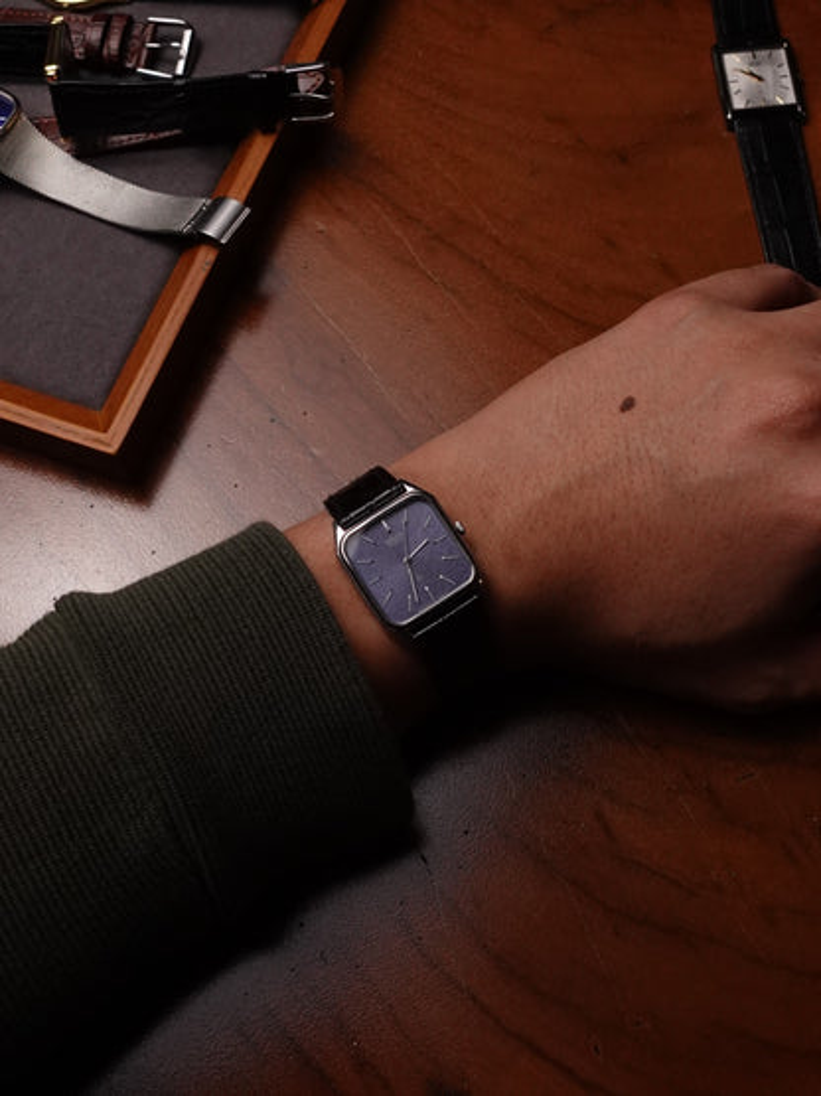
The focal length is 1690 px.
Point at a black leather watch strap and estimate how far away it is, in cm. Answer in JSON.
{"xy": [194, 103], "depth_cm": 49.1}
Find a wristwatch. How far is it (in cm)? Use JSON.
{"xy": [405, 555], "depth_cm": 42.8}
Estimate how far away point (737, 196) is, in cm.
49.7
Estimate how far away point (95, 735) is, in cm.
40.0
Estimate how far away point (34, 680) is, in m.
0.405
